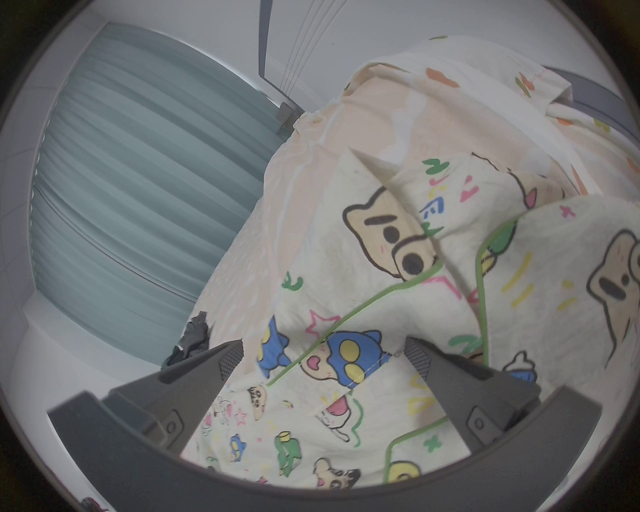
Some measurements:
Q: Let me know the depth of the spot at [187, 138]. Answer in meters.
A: 0.834 meters
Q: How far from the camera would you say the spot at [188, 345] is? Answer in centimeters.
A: 42.5 centimeters
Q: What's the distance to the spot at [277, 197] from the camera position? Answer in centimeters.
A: 18.9 centimeters
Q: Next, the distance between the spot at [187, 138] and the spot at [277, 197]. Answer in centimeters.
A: 128.1 centimeters
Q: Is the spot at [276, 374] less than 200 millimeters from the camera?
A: yes
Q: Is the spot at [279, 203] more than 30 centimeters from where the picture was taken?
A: no
